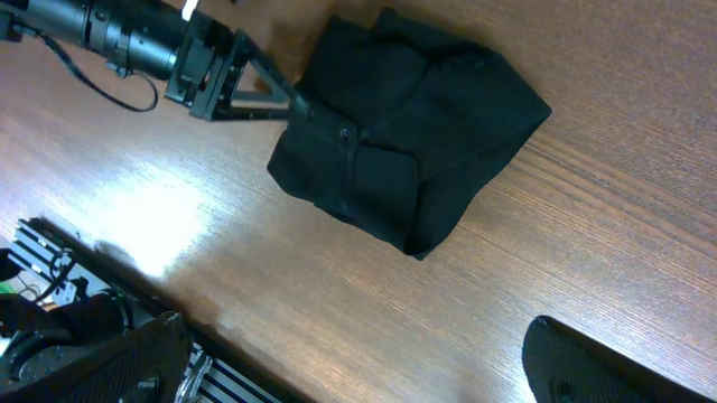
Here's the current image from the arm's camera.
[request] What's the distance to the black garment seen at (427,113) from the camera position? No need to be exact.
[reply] Looks like 32 centimeters.
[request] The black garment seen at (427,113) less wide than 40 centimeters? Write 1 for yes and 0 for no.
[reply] 1
